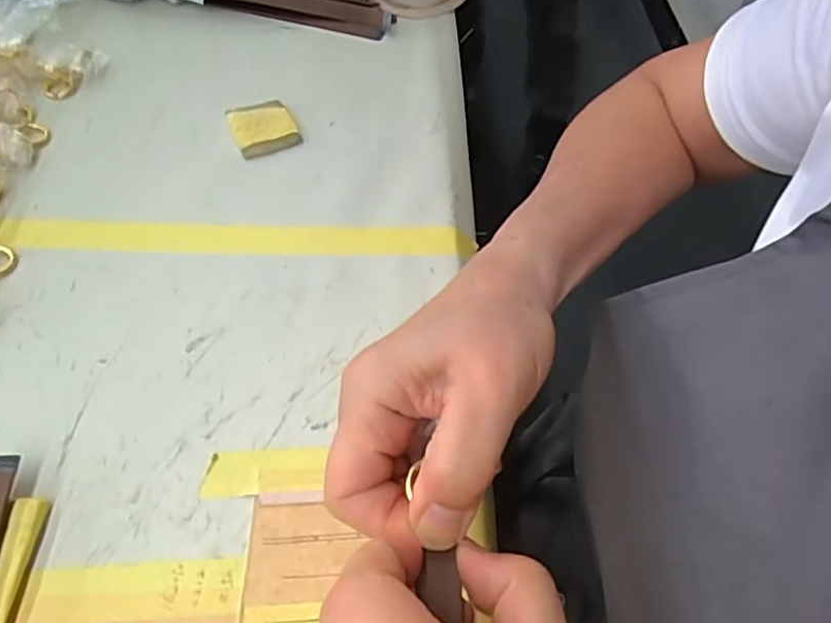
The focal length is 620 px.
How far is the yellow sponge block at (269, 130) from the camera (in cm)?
46.9
